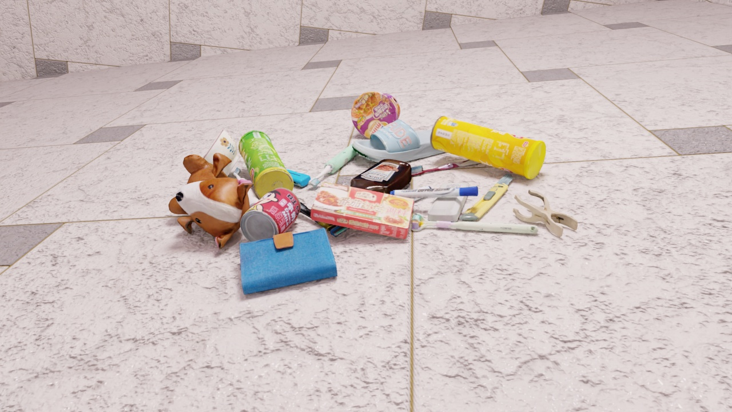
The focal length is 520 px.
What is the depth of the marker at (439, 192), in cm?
86.4
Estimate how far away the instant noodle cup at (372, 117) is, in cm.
126.6
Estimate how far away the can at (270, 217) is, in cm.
84.5
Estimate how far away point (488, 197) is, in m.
0.885
